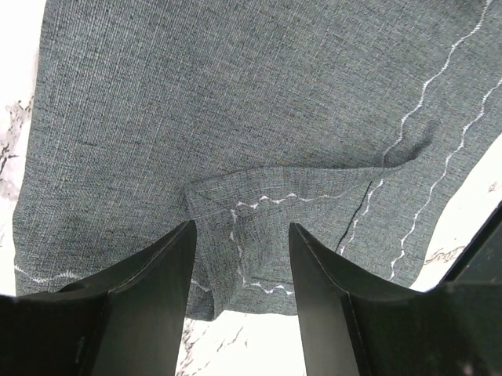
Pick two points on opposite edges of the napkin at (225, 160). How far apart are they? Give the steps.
Real size ≈ 27.9 cm
Edge pixels: (27, 160), (478, 160)
Size in pixels = 478 − 27 = 451 px
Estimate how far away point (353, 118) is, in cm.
18.5
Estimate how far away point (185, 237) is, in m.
0.129
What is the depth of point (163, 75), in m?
0.152
